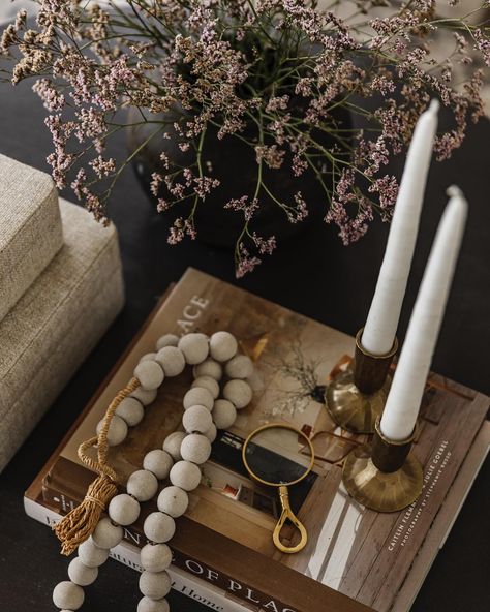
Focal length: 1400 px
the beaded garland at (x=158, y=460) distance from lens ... 1.31 m
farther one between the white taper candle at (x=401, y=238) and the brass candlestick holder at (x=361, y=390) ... the brass candlestick holder
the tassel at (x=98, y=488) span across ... 0.04 m
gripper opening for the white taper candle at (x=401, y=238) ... 0.02 m
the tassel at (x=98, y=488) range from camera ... 1.28 m
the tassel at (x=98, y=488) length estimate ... 0.17 m
